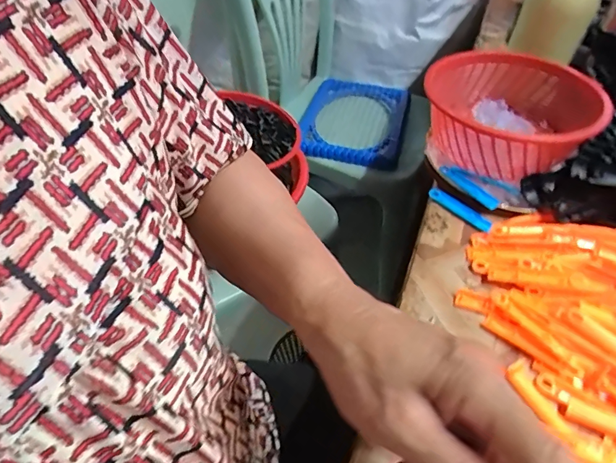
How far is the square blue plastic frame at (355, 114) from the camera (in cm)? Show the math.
Endpoints: (300, 120), (402, 138)
Real size ≈ 25.7 cm
Size in the image = √((402 − 300)² + (138 − 120)²) = 104 px
Focal length ≈ 430 px
Distance = focal length × real size / size in the image = 430 × 25.7 / 104 = 106.3 cm
